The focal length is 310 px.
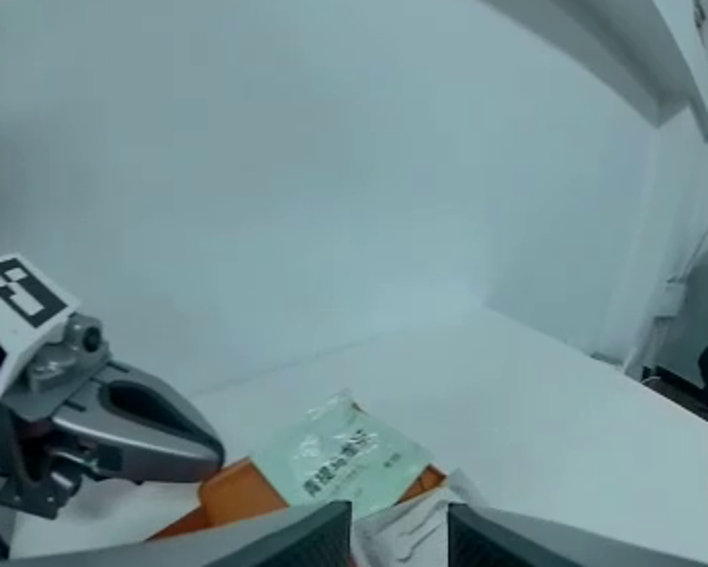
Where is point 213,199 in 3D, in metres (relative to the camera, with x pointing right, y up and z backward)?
(-0.158, 0.098, -0.348)

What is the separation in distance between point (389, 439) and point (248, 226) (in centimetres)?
29.2

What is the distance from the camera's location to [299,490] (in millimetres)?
171

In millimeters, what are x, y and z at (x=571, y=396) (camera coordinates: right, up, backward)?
(293, -142, -334)

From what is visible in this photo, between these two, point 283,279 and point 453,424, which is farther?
point 283,279

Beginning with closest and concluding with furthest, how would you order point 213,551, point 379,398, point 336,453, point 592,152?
point 213,551 → point 336,453 → point 379,398 → point 592,152

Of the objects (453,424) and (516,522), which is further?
(453,424)

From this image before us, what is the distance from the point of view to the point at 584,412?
0.994ft

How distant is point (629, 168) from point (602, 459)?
1.070 meters

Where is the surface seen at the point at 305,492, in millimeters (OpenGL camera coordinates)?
(-35, -131, -170)

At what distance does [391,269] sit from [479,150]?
0.261 m

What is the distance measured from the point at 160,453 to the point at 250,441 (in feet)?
0.556

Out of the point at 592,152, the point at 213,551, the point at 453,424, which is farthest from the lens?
the point at 592,152

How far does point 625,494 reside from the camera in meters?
0.186

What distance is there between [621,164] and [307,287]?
1.049 m

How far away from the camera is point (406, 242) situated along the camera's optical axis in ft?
1.600

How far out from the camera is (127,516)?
0.212 meters

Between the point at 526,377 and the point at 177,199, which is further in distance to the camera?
the point at 526,377

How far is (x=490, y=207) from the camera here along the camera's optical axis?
55.2 cm

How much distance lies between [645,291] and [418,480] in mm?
1485

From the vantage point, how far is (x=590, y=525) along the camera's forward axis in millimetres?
169

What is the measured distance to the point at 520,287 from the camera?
0.672 metres

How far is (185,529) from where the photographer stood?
161 millimetres
